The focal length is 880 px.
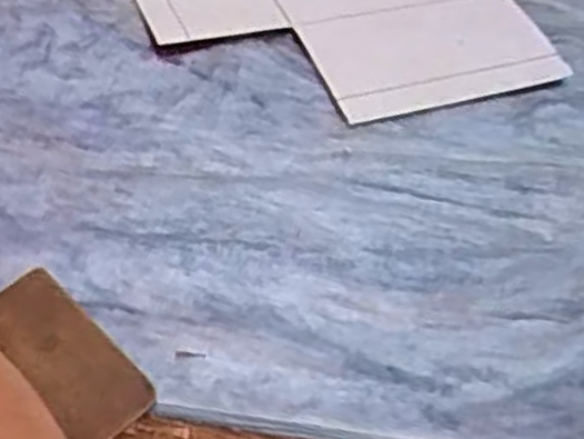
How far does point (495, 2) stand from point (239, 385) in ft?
0.590

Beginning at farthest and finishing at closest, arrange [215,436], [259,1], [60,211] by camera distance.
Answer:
[259,1]
[60,211]
[215,436]

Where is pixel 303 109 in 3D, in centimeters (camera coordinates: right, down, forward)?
(0.3, -3.4, 27.2)

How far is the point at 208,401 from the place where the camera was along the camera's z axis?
0.210m

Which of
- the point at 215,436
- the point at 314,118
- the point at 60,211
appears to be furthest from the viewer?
the point at 314,118

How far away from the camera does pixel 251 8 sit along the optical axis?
0.296 meters

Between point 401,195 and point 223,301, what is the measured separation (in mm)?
64

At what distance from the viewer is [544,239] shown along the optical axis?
0.253m

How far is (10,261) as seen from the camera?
0.223m

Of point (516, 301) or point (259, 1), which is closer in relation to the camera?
point (516, 301)

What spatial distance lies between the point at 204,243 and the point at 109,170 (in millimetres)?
37

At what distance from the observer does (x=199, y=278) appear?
0.228m

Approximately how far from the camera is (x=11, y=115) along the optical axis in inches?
10.02

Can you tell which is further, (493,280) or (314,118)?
(314,118)

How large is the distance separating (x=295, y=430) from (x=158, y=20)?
146 mm

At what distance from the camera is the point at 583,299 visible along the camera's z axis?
24.2 centimetres

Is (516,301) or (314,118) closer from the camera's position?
(516,301)

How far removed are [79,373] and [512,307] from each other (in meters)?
0.113

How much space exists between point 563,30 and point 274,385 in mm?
177

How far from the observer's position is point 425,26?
0.997 feet

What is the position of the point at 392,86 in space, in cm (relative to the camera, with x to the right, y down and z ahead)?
(3.1, -4.2, 28.4)

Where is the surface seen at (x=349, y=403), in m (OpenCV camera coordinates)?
(0.013, 0.044, 0.213)

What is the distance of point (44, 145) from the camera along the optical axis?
249mm
